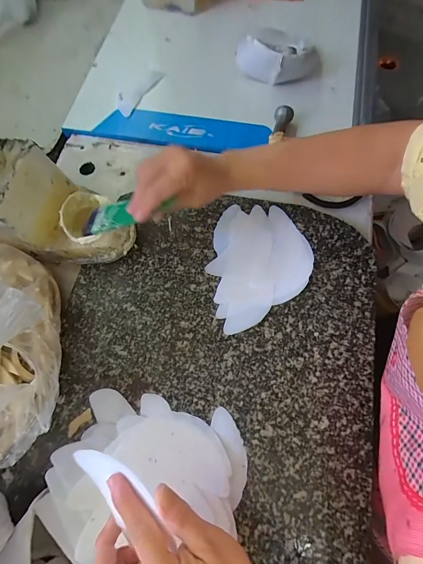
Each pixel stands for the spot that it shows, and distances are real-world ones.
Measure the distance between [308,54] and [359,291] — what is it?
38.3 centimetres

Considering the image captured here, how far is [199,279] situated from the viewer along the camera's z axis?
39.1 cm

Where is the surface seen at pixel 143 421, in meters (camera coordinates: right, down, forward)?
(-0.075, 0.154, 0.328)

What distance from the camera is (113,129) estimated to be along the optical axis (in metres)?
0.502

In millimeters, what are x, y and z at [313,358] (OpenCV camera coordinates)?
(120, 91, 350)

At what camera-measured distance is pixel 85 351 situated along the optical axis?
36.2 cm

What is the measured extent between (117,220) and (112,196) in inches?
6.40

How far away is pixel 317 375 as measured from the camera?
0.343m

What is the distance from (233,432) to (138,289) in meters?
0.206

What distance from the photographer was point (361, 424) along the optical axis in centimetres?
32.3

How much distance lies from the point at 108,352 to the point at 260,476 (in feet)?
0.716

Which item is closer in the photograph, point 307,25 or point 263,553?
point 263,553

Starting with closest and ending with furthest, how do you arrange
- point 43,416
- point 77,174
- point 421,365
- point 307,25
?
point 421,365 < point 43,416 < point 77,174 < point 307,25

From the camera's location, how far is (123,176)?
479 mm

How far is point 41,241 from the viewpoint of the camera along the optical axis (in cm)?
36.8

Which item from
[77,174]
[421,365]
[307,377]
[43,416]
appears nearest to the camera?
[421,365]

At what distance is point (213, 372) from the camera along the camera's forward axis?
0.349 meters

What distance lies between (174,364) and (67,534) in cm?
17.5

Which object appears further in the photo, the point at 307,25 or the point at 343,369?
the point at 307,25

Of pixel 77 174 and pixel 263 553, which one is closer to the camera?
pixel 263 553

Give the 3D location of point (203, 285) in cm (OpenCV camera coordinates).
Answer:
(-1.0, 0.5, 38.8)

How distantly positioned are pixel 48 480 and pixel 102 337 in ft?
0.488

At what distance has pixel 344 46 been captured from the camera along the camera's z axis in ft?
2.401
